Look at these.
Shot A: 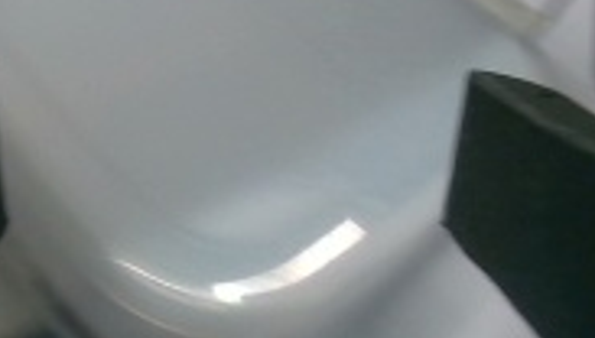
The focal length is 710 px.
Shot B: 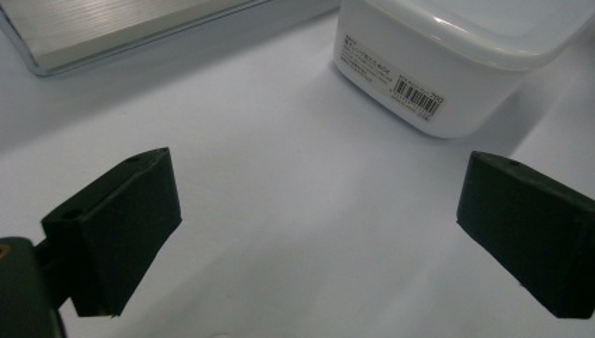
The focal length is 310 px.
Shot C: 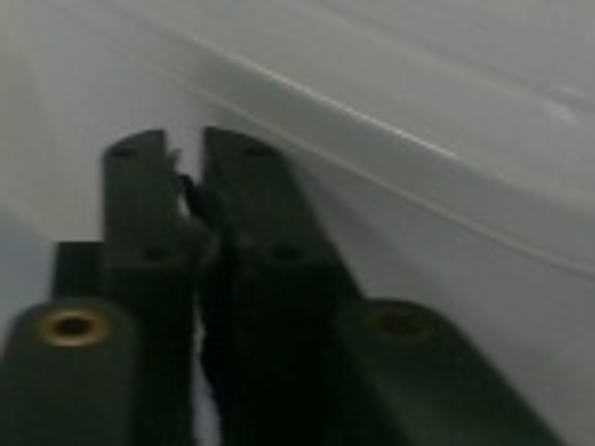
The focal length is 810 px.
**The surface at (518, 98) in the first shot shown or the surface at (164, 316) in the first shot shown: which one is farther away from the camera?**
The surface at (164, 316) in the first shot shown is more distant.

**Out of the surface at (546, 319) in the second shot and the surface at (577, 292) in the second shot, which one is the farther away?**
The surface at (546, 319) in the second shot is deeper.

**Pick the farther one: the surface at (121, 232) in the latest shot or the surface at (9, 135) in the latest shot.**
The surface at (9, 135) in the latest shot is deeper.

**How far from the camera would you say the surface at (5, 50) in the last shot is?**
Maybe 178 mm.

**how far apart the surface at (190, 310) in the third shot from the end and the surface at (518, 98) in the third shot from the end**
Straight line: 79 mm.

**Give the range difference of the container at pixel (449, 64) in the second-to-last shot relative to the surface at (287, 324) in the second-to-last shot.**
22 mm.

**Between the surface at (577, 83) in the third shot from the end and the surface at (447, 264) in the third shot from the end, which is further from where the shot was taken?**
Looks like the surface at (577, 83) in the third shot from the end.

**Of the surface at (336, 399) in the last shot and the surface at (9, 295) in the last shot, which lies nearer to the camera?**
The surface at (336, 399) in the last shot is the nearer one.

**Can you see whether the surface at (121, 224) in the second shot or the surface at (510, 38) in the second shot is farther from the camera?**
Probably the surface at (510, 38) in the second shot.

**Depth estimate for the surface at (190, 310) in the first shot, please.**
Approximately 148 mm.

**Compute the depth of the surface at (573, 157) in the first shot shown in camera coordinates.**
Depth: 91 mm.

